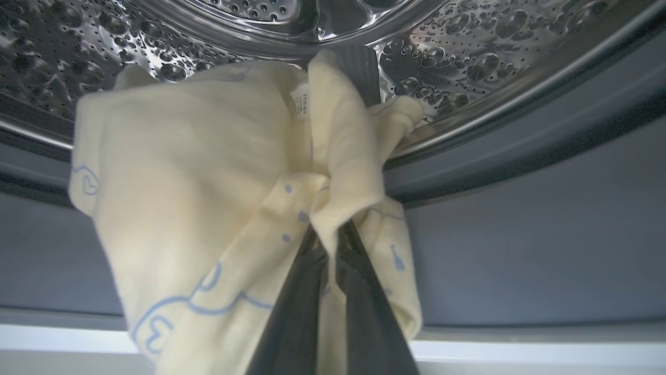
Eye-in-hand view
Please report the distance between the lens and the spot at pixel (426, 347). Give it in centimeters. From where the picture was taken, the spot at pixel (426, 347) is about 13.0 centimeters away.
